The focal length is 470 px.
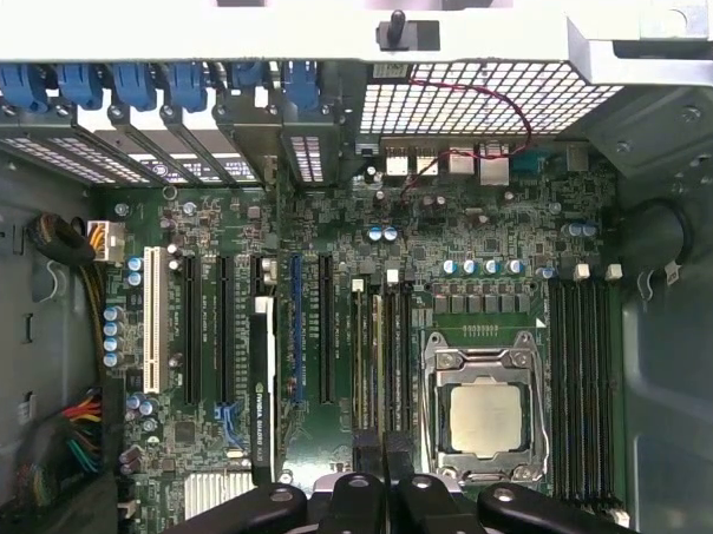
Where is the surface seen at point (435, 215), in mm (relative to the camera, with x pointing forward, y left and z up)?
(293, -49, 32)

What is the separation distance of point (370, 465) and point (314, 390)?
0.480 feet

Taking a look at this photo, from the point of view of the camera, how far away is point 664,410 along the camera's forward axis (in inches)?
10.28

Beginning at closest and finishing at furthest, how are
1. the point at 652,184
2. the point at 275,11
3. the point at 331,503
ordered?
1. the point at 331,503
2. the point at 275,11
3. the point at 652,184

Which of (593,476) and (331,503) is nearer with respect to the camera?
(331,503)

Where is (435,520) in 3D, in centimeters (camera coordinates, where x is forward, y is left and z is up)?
(9.3, -1.6, -5.1)

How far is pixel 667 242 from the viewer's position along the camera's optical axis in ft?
0.842

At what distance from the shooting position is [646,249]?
0.900 feet

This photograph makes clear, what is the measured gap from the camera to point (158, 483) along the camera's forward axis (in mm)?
279

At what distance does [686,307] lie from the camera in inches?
9.67

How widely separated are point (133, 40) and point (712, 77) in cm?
19.3

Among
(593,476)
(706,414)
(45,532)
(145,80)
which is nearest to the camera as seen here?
(145,80)

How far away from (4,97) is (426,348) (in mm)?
240

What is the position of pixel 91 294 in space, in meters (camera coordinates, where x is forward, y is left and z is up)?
(0.273, 0.157, -0.016)

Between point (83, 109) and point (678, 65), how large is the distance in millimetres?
217

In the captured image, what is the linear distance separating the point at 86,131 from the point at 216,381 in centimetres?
15.8

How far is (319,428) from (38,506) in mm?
145

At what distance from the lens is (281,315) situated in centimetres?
22.0

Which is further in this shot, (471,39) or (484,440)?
(484,440)

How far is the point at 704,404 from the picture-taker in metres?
0.232

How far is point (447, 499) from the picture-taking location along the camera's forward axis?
105mm

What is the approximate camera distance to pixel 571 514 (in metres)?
0.100

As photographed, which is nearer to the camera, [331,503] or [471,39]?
[331,503]
